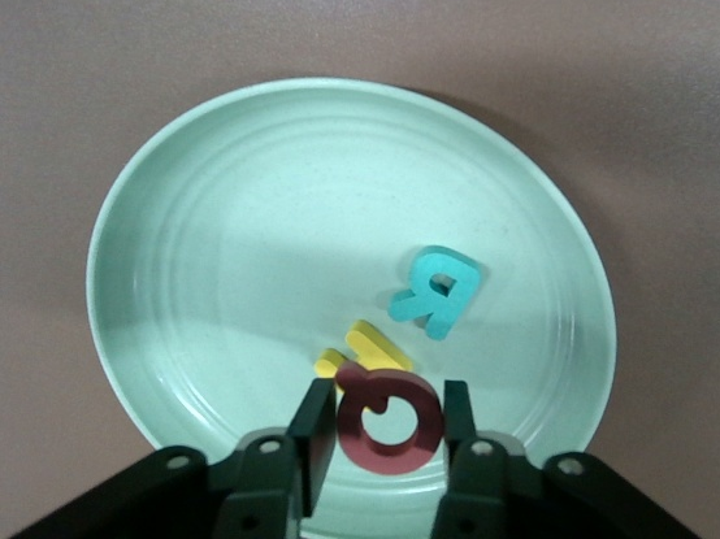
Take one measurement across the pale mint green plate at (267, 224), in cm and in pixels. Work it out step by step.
True span ≈ 18.5 cm
Opposite edges: (89, 268), (603, 272)
Span in the image = √((603 - 89)² + (272 - 268)²) = 514 px
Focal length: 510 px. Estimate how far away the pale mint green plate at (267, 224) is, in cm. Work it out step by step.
Distance from the camera = focal length × true span / span in the image = 510 × 18.5 / 514 = 18.4 cm
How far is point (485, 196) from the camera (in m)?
0.182
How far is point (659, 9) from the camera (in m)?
0.161
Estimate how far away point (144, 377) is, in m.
0.213
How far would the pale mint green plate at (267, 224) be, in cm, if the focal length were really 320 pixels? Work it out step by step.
Distance from the camera = focal length × true span / span in the image = 320 × 18.5 / 514 = 11.5 cm
